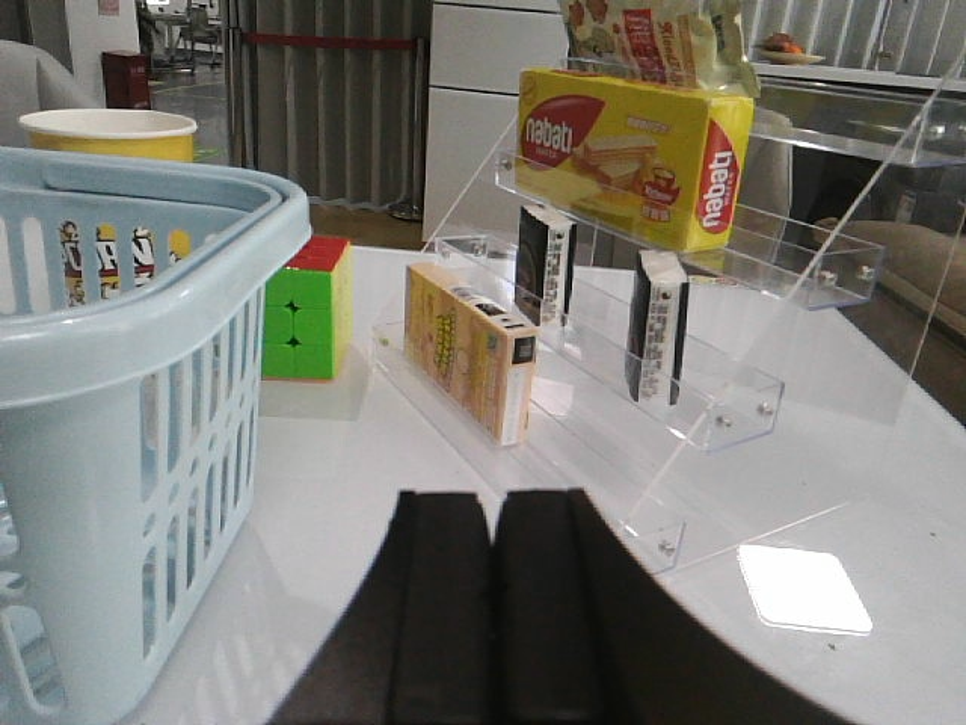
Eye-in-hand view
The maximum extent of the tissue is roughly eight centimetres.
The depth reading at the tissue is forty centimetres.
